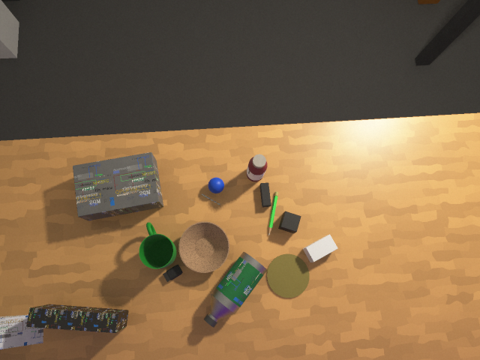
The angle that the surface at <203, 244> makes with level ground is 0°.
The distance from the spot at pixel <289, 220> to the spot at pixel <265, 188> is 9.9 cm.
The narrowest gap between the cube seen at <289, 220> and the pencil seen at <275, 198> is 1.5 cm.
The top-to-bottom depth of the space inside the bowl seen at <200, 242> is 3.5 cm.
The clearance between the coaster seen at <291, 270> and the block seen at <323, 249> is 1.2 cm.
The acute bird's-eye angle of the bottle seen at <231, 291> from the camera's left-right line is 52°.
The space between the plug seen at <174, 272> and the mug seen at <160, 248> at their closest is 0.8 cm.
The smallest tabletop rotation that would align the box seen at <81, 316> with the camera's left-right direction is 4°.
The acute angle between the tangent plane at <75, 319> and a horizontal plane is 0°.
